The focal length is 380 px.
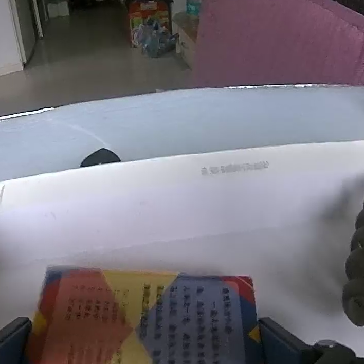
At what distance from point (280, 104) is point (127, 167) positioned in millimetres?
201

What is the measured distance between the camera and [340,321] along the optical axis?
0.16m

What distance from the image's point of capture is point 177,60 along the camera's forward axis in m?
2.40

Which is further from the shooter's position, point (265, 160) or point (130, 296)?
point (265, 160)

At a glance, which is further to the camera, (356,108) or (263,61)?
(263,61)

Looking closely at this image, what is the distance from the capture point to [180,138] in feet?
0.92

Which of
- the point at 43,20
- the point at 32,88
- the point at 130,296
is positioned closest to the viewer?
the point at 130,296

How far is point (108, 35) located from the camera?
287.6cm

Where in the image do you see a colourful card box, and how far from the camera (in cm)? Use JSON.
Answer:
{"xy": [144, 311], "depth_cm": 14.3}

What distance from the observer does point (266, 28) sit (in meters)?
0.76

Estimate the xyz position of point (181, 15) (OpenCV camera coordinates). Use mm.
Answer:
(15, -1093, 2351)

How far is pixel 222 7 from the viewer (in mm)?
958

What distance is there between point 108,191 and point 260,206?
0.260ft

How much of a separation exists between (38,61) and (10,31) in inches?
13.45

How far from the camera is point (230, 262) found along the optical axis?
18.8 cm

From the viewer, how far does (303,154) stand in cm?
18.8

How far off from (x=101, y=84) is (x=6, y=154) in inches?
77.80

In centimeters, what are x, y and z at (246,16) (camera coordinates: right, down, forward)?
(15.7, -39.4, 84.5)

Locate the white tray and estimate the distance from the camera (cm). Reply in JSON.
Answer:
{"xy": [196, 178], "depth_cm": 18.2}
